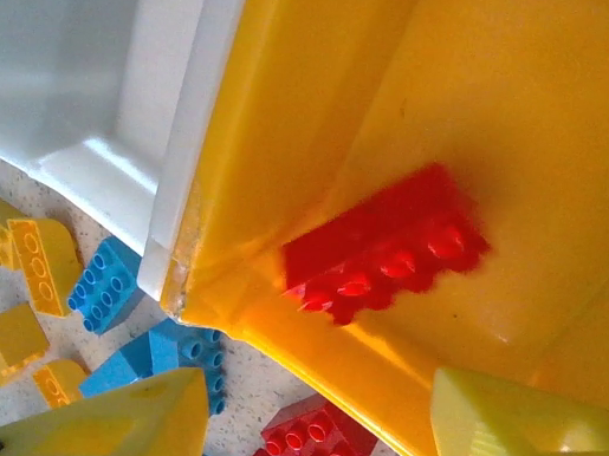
**Question:** how far is the red lego at (x=413, y=232) away from the gripper tips
[mm]
**Answer:** around 60mm

**Question:** tcp to the blue brick at (x=105, y=295) along the approach axis, how far
[mm]
**Answer:** around 145mm

**Question:** How far forward is the yellow brick at (x=11, y=340), measured from the fingertips along where the gripper points, in mm?
**Answer:** around 189mm

